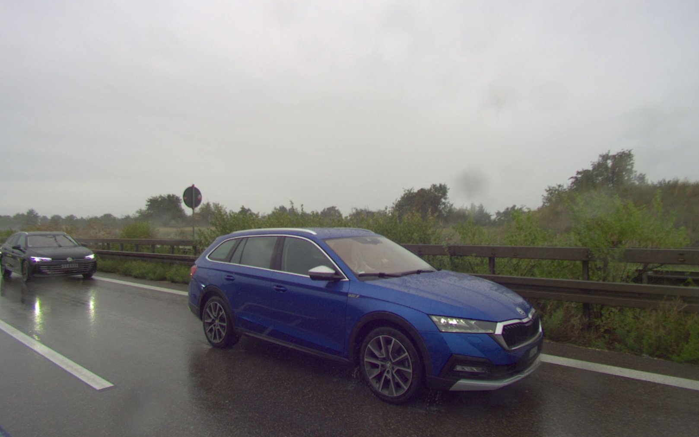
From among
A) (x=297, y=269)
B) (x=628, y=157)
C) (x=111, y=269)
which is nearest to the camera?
(x=297, y=269)

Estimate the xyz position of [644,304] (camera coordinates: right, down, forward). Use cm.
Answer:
(363, 102, 538)

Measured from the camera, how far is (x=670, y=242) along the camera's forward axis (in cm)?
583

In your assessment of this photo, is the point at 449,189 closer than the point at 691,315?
No

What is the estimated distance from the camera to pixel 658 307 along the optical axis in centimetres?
531

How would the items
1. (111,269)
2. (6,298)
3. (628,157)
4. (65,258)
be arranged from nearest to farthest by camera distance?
1. (6,298)
2. (65,258)
3. (111,269)
4. (628,157)

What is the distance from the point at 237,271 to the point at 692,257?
5.42 meters

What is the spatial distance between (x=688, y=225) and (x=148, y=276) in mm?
12929

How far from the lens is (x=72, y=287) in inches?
463

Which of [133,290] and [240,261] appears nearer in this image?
[240,261]

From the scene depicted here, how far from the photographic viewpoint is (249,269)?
494 centimetres

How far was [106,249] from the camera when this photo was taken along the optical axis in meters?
17.2

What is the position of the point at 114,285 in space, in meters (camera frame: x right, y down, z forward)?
(-6.62, 1.85, 11.96)

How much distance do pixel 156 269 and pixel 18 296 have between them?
12.8 feet

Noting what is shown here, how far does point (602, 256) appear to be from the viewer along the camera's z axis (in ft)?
19.3

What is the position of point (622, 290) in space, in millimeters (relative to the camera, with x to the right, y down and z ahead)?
(3494, 898, 5603)

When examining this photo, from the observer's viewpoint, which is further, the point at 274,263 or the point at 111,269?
the point at 111,269

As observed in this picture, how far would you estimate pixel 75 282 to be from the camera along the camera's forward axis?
13.1m

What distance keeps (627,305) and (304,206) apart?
682 cm

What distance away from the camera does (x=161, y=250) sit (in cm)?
1552

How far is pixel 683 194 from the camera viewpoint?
1177 inches

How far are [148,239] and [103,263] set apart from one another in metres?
1.95

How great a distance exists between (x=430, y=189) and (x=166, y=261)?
227 ft
